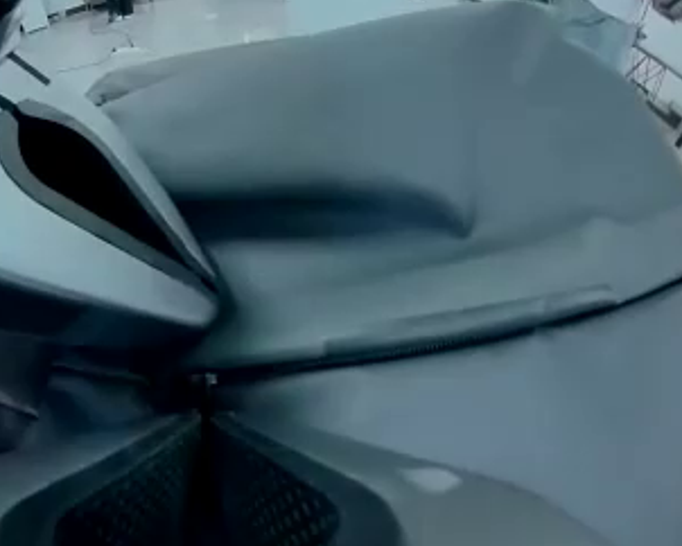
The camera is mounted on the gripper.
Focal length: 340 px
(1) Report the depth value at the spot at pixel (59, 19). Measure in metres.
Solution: 2.492 m
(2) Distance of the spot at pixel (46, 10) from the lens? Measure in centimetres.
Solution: 230.8 cm
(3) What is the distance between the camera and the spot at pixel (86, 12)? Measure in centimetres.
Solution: 267.7 cm
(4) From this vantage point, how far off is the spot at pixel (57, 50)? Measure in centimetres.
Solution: 205.3 cm
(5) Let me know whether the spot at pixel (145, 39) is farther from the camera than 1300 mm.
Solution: yes
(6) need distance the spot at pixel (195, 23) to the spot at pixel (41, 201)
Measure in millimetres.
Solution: 3769 mm
